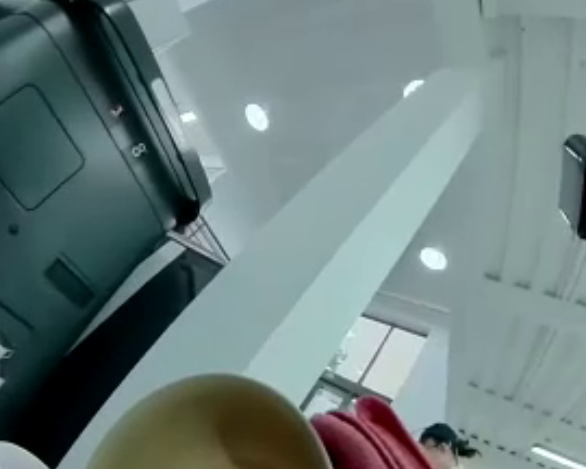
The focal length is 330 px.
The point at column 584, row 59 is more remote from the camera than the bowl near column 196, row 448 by 106.9 cm.
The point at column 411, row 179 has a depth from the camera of 83.2 cm.
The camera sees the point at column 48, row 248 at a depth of 48.3 cm.
